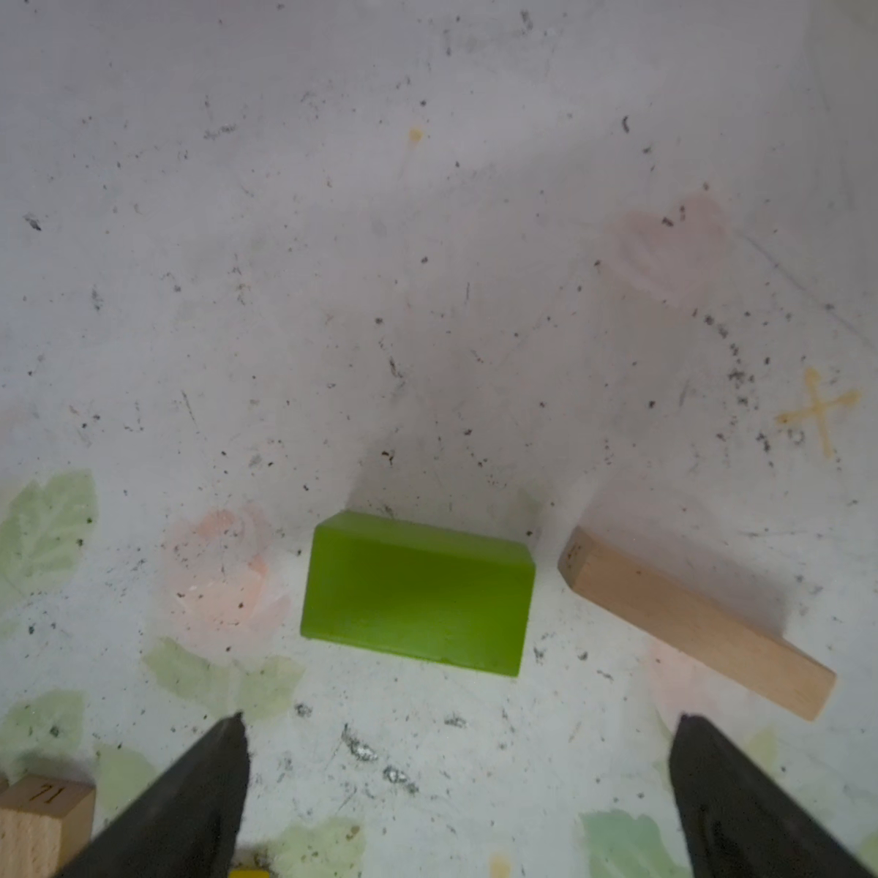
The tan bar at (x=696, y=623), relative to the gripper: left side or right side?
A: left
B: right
B
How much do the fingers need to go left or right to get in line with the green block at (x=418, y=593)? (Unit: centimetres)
left 1.0 cm
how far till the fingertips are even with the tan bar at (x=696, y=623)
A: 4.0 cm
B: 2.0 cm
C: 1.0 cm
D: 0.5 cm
A
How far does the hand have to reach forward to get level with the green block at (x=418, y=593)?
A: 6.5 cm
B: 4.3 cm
B
